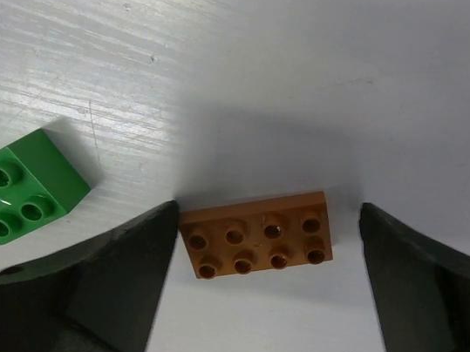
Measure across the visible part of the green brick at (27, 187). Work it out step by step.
True span ≈ 3.2 cm
Edges: (6, 147), (46, 223)
Span in pixels = √((46 − 6)² + (223 − 147)²) = 86 px
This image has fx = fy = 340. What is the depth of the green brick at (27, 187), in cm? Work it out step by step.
Distance from the camera = focal length × true span / span in pixels = 340 × 3.2 / 86 = 12.7 cm
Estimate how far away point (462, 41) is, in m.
0.122
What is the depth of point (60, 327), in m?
0.073
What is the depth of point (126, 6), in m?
0.115
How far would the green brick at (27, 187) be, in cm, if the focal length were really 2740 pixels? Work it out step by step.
Distance from the camera = focal length × true span / span in pixels = 2740 × 3.2 / 86 = 102.0 cm
